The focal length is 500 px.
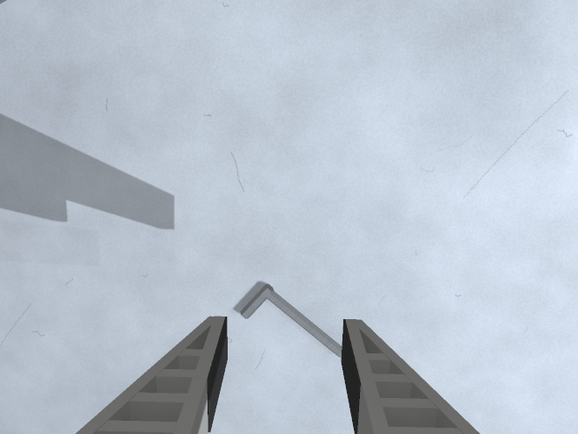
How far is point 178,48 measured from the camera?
0.683 ft

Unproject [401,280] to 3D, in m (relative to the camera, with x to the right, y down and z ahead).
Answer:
(0.052, 0.029, 0.227)

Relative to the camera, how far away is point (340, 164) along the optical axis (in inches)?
8.47

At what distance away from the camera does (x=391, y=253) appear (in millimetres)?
224

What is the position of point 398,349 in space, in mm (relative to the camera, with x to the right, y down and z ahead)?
(52, 63, 237)

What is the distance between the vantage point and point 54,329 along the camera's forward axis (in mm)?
252

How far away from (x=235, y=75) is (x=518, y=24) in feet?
0.373

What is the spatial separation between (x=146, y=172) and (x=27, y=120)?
0.058m

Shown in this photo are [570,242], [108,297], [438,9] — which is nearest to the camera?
[438,9]

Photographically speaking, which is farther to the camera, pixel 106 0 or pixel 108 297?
pixel 108 297

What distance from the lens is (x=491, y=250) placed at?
0.720 feet

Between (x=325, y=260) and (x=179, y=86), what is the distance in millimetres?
100

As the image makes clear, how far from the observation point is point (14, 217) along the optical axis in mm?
237

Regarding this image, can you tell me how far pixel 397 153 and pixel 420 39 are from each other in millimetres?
46

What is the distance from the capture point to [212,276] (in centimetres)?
23.6

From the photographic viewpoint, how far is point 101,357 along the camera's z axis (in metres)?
0.255

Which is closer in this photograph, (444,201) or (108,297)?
(444,201)
